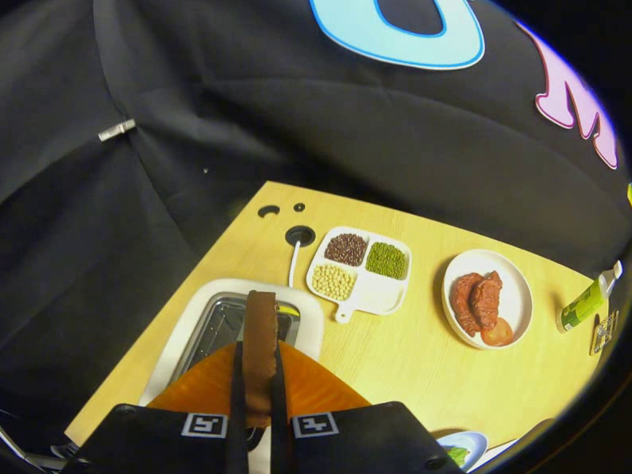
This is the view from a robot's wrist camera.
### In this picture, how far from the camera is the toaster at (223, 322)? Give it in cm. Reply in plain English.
Its depth is about 20.3 cm.

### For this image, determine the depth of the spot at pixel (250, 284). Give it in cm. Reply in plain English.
Somewhere near 21.4 cm.

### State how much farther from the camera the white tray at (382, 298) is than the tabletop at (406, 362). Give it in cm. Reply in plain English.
6.2 cm.

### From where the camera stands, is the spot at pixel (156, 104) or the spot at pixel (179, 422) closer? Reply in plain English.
It's the spot at pixel (179, 422).

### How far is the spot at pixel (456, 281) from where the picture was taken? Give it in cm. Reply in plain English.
37.4 cm from the camera.

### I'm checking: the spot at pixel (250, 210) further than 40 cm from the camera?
yes

